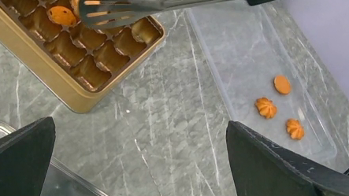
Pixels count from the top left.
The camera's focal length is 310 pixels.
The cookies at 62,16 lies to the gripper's left.
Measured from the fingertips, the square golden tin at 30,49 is 0.270 m away.
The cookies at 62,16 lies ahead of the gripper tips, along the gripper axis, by 0.256 m.
